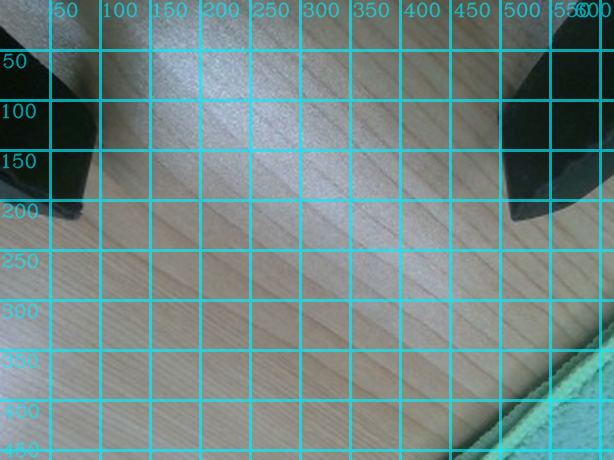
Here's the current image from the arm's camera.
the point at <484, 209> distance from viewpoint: 0.103 meters
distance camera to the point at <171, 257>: 0.114 meters
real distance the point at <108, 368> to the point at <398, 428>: 0.096 meters
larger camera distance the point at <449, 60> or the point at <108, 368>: the point at <108, 368>
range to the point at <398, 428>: 0.139 meters
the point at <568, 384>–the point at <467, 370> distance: 0.031 meters
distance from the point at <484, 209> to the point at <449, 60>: 0.037 meters
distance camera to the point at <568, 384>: 0.121 meters
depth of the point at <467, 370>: 0.126 meters
